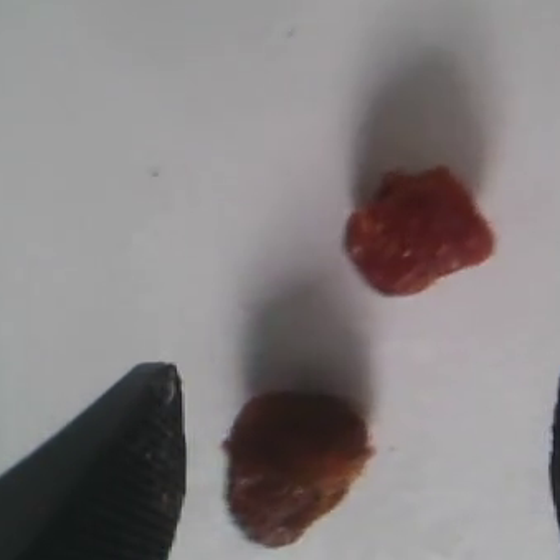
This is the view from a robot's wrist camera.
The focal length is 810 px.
side-to-side offset of the tray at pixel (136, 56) from fingertips
Left: 4.3 centimeters

Measured only along the gripper's pointing direction, how far away from the fingertips is the tray?
About 5.5 centimeters

Vertical misalignment, gripper frame, to the tray: how much and which way?
Up: 4.2 centimeters

